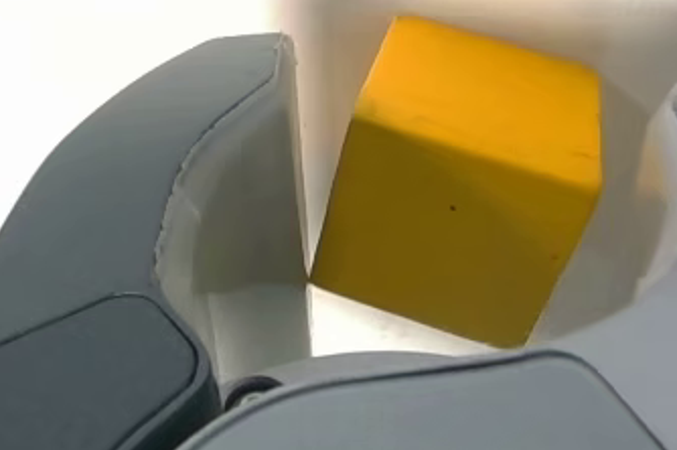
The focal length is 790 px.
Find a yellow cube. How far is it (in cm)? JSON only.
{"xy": [467, 179], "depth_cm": 12.5}
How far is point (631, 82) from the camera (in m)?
0.15
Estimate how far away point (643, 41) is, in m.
0.15
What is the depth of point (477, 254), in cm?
13.1
